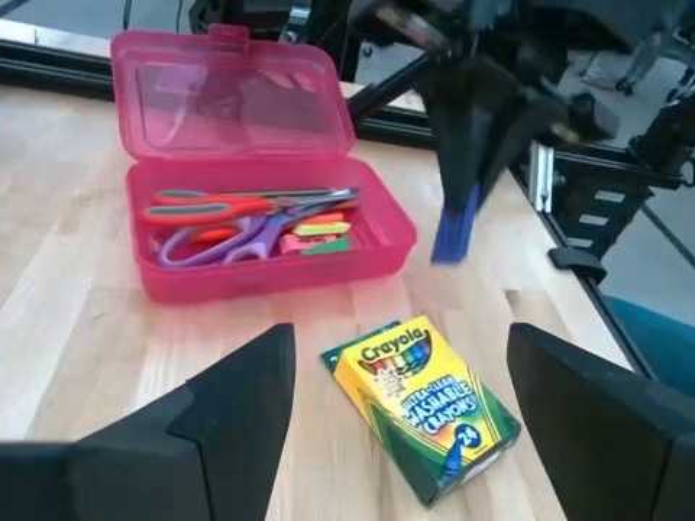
If a hook dragged the pink case @ (235, 123) horizontally until it lined up with the picture's centre, would it move right or left?
Right.
Which way does the pink case @ (235, 123) travel if it's shoved outward, away from the photo's middle, right or left?
Left.
